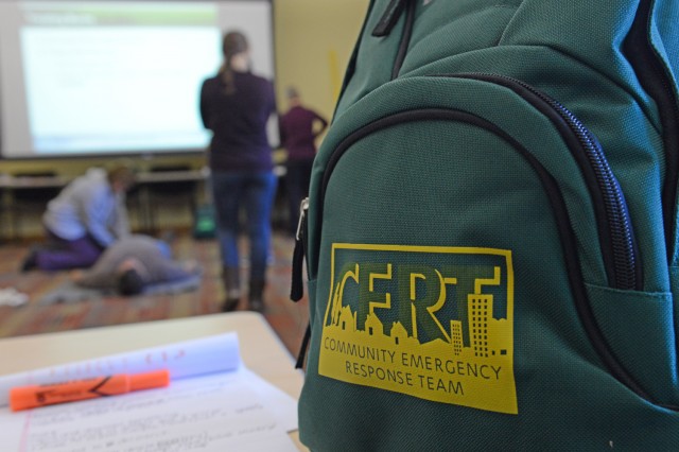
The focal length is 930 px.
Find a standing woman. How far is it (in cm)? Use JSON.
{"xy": [241, 166], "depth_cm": 487.4}
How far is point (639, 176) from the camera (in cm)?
107.9
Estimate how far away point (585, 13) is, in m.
1.10
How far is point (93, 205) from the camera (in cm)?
714.7
